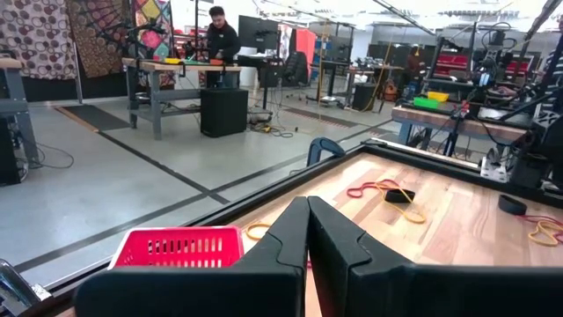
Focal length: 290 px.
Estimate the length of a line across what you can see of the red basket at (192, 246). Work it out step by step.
True span ≈ 11.1 cm
Opposite edges: (118, 248), (242, 246)
Apparent span = √((242 - 118)² + (248 - 246)²) = 124 px
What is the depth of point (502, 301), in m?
0.036
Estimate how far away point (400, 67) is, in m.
4.905
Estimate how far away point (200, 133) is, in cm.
376.4
